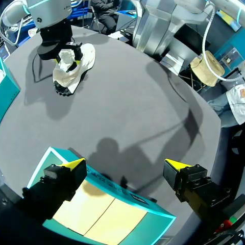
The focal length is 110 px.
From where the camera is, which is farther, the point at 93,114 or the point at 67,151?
the point at 93,114

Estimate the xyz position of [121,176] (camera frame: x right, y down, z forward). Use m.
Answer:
(-0.005, 0.179, 0.330)

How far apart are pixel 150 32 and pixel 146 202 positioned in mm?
992

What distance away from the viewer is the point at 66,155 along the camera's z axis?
232mm

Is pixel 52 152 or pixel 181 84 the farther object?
pixel 181 84

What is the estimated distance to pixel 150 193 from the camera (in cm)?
32.4

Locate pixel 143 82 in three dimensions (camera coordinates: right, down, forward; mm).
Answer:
(90, -177, 453)

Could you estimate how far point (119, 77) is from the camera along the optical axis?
1.445 feet

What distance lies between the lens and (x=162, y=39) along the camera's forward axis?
0.634 meters

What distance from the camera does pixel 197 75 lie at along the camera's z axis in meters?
1.236

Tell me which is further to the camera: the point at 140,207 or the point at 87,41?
the point at 87,41

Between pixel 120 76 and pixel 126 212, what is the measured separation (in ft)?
1.778

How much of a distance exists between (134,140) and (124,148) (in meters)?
0.045

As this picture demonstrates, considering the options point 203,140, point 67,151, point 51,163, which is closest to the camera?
point 51,163

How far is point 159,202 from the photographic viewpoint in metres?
0.315

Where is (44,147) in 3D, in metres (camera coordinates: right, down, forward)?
(-0.281, 0.087, 0.306)

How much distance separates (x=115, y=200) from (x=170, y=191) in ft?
0.715

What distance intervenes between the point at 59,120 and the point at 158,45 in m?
0.900

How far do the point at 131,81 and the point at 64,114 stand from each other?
30.4 centimetres

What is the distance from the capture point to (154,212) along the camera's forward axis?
182mm

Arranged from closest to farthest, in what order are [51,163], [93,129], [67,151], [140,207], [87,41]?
1. [140,207]
2. [51,163]
3. [67,151]
4. [93,129]
5. [87,41]

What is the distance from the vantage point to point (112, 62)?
46.1 centimetres

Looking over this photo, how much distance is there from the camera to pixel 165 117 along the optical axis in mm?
423
